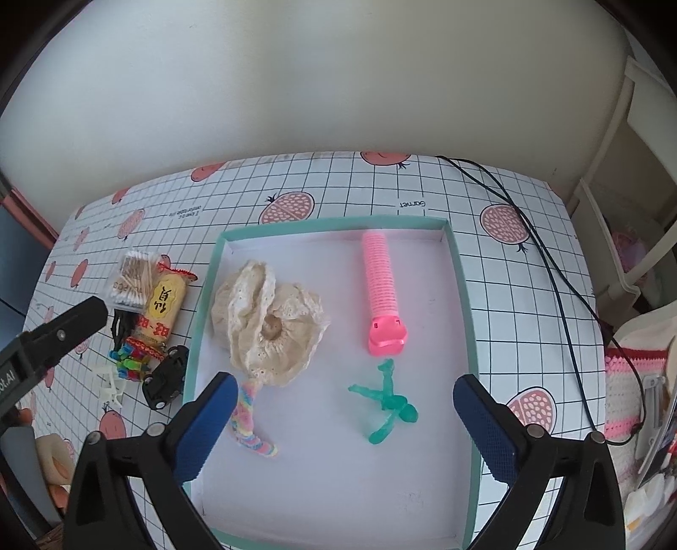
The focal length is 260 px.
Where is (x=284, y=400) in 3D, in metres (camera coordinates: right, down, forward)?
(-0.047, 0.083, 0.196)

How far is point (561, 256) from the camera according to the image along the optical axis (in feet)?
0.73

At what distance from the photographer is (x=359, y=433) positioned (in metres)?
0.18

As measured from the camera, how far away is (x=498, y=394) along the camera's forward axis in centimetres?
18.0

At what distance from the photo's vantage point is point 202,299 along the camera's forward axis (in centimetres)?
21.5

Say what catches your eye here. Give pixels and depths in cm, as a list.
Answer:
- translucent green figurine [387, 401]: 17.6 cm
- ridged pink plastic roller [380, 288]: 20.1 cm
- shallow teal-rimmed tray [460, 297]: 19.7 cm

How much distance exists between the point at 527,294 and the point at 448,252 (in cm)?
9.6

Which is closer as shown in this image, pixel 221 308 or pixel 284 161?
pixel 221 308

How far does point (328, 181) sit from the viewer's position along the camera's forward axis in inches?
11.93

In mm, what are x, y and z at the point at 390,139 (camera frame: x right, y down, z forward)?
(73, -246, 347)

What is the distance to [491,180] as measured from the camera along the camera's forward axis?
27.8cm

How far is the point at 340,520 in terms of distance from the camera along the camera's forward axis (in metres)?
0.15

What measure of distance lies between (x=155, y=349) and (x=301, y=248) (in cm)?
18.9

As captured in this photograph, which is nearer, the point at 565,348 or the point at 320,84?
the point at 565,348

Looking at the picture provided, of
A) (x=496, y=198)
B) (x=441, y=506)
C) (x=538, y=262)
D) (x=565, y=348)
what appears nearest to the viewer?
(x=441, y=506)

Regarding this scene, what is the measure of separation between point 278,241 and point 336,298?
0.09 m

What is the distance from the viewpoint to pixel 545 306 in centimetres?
20.4

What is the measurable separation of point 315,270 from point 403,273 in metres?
0.08
